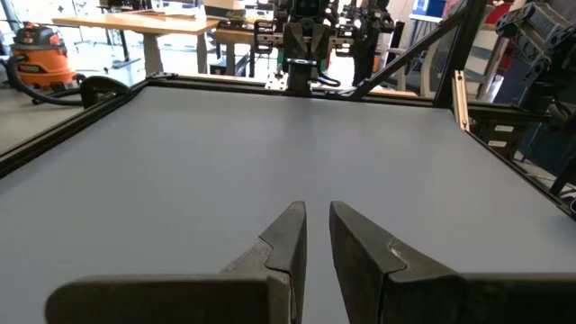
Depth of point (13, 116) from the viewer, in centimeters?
About 222.4 centimeters.
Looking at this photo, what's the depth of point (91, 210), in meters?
About 0.310 meters.
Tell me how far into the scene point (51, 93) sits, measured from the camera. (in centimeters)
About 261.6 centimeters.
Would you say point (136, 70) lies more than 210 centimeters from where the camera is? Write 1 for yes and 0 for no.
1
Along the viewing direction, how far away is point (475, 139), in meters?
About 0.617 meters.
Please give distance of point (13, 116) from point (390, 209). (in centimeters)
About 296.1 centimeters.
